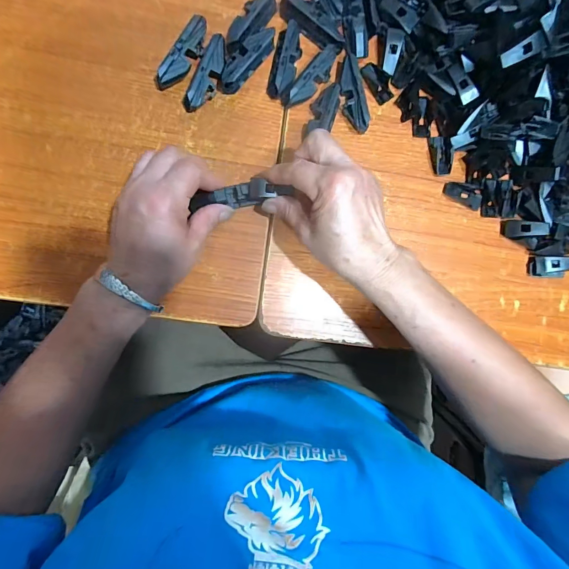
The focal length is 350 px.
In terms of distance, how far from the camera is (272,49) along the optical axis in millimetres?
355

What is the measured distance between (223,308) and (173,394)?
147 millimetres

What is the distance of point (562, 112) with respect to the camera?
364 millimetres

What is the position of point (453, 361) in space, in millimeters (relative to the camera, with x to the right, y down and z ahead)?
(134, 61, 280)

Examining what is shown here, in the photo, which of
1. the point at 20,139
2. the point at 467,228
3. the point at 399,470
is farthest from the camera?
the point at 467,228

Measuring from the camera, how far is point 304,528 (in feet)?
0.66

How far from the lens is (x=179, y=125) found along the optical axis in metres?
0.34

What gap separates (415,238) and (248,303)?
186mm

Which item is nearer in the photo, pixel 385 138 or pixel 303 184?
pixel 303 184

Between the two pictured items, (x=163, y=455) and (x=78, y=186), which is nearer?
(x=163, y=455)

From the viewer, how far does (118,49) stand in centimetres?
33.8

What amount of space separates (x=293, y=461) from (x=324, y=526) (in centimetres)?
4.5

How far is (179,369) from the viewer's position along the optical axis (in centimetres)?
43.1

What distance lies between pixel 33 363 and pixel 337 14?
41.4 centimetres

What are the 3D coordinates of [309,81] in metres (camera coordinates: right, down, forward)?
(0.024, -0.196, 0.342)

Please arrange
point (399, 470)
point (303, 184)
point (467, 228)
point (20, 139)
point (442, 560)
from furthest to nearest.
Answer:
point (467, 228)
point (20, 139)
point (303, 184)
point (399, 470)
point (442, 560)

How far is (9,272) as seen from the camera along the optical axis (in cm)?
32.2

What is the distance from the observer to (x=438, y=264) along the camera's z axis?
1.229 ft

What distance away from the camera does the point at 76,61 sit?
13.09 inches

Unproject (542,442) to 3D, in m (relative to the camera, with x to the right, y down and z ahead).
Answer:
(0.189, 0.116, 0.260)

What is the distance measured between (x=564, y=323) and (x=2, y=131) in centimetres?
60.3

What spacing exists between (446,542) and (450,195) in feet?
1.03

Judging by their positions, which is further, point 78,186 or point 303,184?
point 78,186
